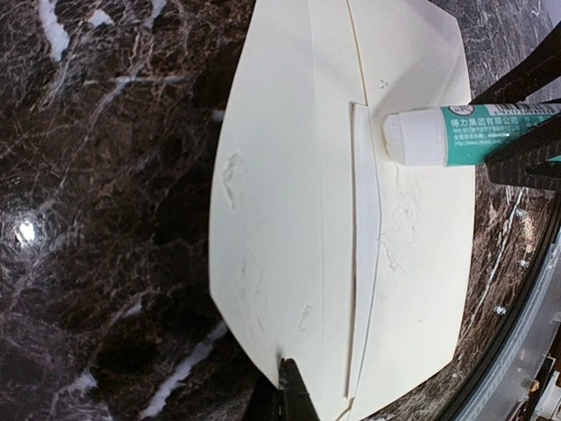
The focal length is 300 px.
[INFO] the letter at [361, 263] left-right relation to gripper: right
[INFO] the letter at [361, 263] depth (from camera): 111 mm
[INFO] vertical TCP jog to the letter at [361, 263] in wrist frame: up 24 mm
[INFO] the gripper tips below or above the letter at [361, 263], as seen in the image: below
